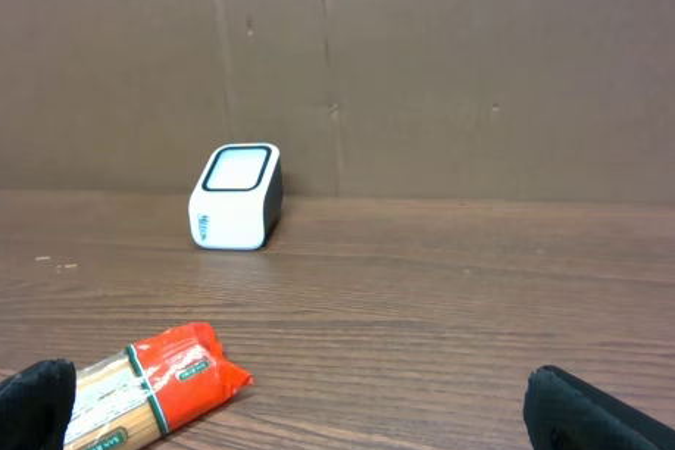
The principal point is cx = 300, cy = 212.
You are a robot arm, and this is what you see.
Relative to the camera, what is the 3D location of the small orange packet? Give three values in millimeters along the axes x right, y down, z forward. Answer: [-89, 112, 320]
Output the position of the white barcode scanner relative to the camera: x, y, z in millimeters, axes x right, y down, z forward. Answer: [-70, -20, 533]
